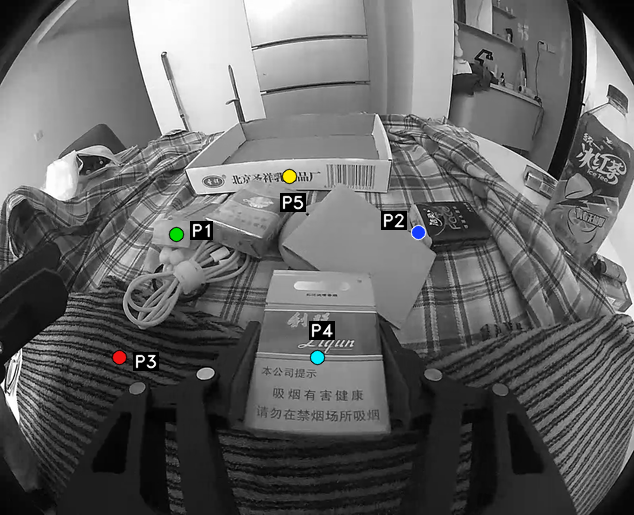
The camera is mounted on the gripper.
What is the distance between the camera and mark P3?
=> ~11.0 cm
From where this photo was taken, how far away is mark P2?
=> ~19.7 cm
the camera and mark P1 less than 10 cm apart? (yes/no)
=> No
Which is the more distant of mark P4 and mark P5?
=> Mark P5
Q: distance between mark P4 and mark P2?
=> ~14.8 cm
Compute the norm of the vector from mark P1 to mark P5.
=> ~13.3 cm
